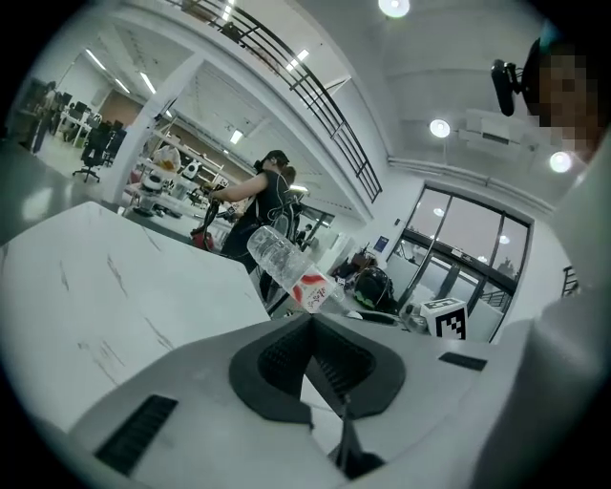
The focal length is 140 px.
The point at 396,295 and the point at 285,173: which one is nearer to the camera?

the point at 285,173

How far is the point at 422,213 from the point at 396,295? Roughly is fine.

approximately 2.6 m

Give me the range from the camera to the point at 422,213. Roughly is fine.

approximately 3.7 m

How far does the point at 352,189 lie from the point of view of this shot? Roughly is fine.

approximately 3.4 m

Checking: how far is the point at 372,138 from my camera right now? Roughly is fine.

approximately 3.5 m

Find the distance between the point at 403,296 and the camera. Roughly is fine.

approximately 3.3 m

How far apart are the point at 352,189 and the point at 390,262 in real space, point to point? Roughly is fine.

approximately 2.3 m

